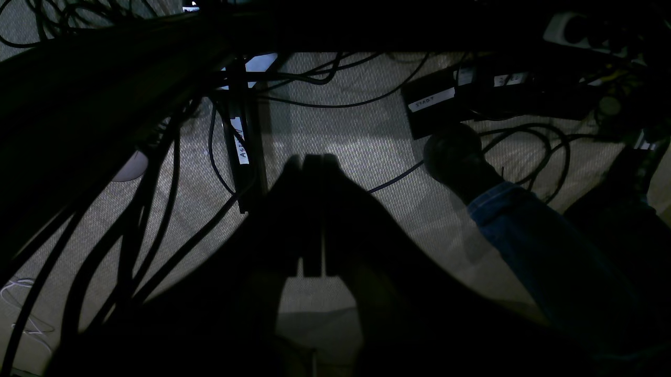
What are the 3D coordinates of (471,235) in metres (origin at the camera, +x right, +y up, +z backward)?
(0.356, -0.123, -0.752)

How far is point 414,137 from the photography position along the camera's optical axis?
611 millimetres

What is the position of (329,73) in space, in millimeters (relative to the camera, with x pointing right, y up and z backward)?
(-10, 215, -536)

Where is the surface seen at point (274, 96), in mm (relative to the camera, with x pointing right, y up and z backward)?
(-117, 178, -551)

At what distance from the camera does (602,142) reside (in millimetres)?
674

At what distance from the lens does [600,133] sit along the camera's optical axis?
0.656 m

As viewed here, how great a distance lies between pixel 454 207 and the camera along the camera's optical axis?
0.703m

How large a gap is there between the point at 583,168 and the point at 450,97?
0.429 m

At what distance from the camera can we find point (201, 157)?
0.572 metres

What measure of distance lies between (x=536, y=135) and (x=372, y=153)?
0.383 meters

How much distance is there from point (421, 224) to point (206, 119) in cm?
54.0

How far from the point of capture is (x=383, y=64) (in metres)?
0.536

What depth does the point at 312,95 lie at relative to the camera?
1.824ft

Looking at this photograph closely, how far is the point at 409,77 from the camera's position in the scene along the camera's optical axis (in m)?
0.549

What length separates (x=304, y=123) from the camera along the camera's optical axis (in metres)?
0.583

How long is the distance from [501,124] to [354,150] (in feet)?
1.092

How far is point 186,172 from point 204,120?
0.401 ft

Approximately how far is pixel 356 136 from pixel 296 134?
12.5cm
